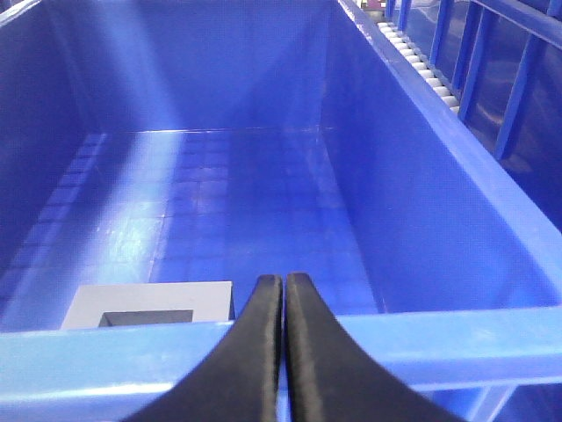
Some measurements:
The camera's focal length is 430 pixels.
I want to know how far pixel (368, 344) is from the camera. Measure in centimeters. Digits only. 13.0
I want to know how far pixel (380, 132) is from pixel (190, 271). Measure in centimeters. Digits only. 19.5
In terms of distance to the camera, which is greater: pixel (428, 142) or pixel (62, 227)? pixel (62, 227)
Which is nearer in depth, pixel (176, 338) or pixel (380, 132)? pixel (176, 338)
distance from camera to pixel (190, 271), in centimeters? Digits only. 37.4
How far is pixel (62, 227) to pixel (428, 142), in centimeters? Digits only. 34.6
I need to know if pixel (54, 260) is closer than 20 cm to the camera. no
